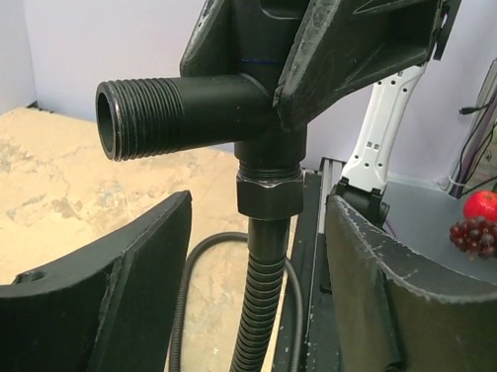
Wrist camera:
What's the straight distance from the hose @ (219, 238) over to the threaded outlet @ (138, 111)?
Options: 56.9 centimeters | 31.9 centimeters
56.9 centimeters
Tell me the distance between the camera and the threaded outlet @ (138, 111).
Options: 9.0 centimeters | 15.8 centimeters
9.0 centimeters
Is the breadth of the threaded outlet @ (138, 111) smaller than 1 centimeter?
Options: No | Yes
No
